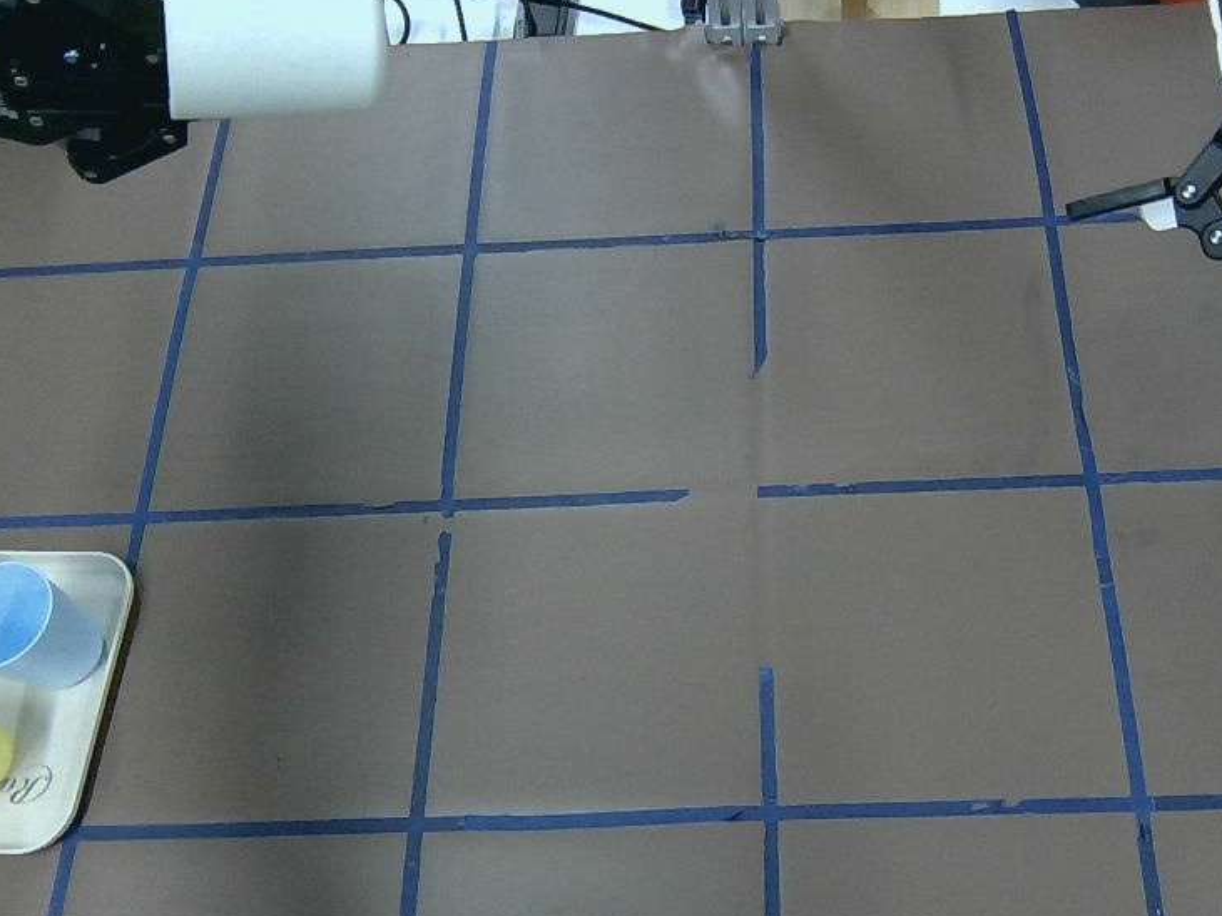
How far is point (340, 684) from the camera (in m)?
0.838
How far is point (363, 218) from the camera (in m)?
1.009
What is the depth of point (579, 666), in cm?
83.4
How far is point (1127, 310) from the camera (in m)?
0.933
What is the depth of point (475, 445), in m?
0.910
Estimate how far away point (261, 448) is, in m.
0.923
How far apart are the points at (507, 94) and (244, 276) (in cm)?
28.3
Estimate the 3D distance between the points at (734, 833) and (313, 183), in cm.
67.8
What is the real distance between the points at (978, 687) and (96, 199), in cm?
86.9
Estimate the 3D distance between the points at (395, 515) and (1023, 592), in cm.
47.4
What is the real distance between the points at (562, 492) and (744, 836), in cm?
29.3
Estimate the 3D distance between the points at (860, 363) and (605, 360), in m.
0.203
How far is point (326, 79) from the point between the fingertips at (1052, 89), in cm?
29.6
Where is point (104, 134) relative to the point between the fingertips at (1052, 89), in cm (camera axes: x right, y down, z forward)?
-40.6, -1.1, 8.8
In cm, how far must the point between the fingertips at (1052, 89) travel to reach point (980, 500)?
45.6
